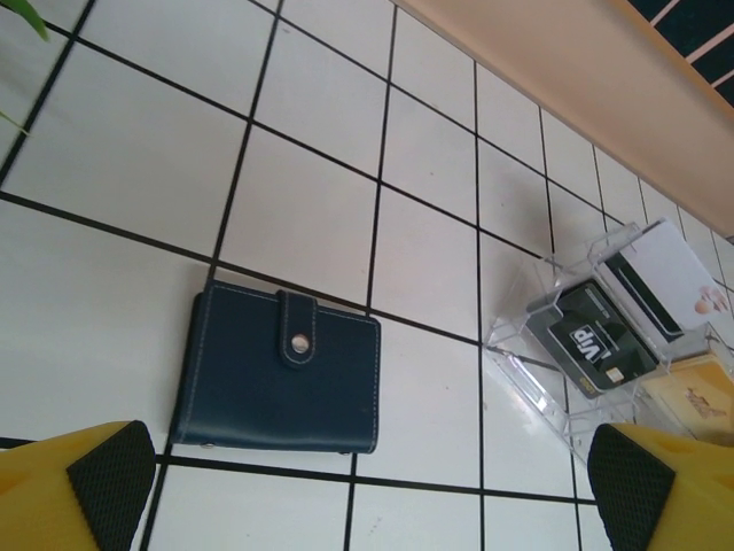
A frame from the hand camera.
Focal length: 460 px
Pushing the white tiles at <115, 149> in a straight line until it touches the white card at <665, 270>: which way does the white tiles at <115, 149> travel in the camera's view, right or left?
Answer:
Right.
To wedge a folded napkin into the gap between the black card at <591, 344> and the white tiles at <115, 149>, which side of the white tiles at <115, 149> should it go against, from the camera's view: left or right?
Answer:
Right.
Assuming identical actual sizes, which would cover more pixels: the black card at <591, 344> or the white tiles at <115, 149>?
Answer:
The white tiles.
